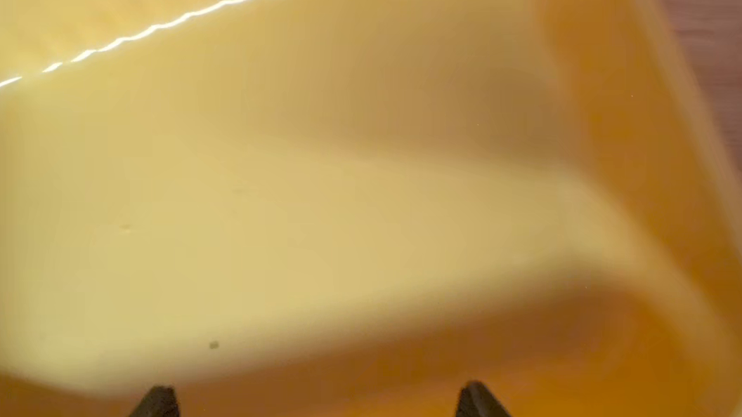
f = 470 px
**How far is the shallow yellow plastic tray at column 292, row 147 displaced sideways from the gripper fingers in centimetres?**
Left 1.6cm

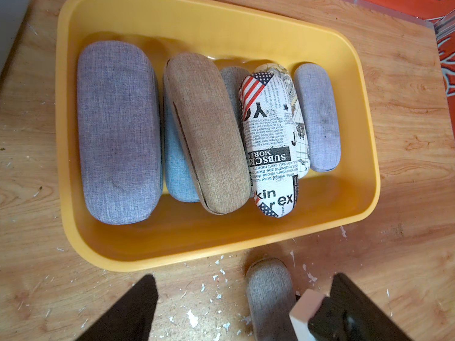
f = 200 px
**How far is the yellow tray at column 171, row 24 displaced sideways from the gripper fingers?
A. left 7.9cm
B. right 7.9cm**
A. left 7.9cm

